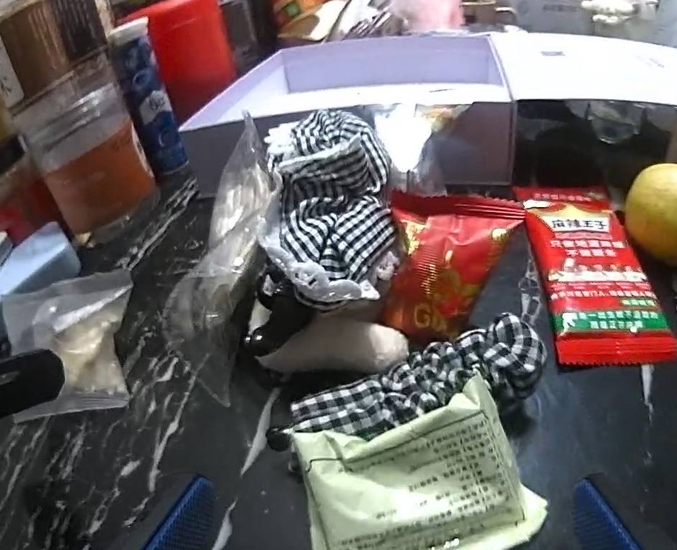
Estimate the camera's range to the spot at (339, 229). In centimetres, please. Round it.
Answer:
16 cm
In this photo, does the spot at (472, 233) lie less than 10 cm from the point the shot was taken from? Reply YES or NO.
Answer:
NO
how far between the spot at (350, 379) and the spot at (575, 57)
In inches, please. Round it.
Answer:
12 in
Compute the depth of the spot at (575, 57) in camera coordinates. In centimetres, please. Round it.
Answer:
28 cm
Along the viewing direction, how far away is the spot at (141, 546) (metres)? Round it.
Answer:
0.07 m
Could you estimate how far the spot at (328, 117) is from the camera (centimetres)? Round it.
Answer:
20 cm
